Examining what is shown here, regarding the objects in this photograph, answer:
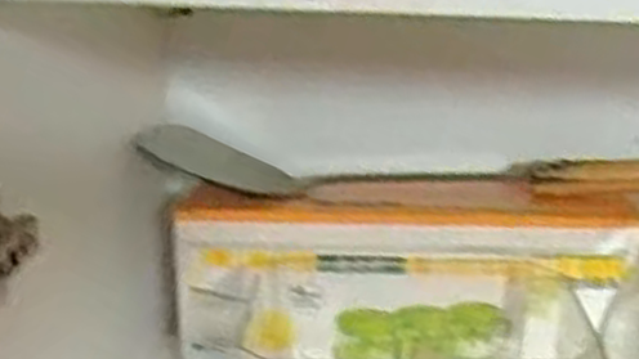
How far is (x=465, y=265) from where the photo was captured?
556mm

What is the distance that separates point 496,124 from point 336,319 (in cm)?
28.1

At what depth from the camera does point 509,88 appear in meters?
0.788

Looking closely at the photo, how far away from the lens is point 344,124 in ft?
2.493

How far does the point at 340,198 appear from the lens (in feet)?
1.967

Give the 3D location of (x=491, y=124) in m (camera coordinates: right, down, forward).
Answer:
(0.139, -0.045, 0.787)

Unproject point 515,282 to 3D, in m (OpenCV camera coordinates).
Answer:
(0.115, 0.060, 0.562)

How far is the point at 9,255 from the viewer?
40.8cm

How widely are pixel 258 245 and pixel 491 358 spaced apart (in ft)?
0.507

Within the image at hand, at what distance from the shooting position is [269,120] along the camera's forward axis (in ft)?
2.402

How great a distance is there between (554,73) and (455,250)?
11.45 inches

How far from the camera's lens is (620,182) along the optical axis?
1.931 feet

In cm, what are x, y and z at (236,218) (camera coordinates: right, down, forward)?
(-4.7, 2.3, 57.2)

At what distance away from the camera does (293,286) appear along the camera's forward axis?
1.879 feet

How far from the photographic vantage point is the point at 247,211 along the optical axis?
578 mm

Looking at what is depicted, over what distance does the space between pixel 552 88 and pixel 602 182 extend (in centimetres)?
21.6

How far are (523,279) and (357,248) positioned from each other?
9.9 cm

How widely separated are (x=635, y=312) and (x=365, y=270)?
0.162 m
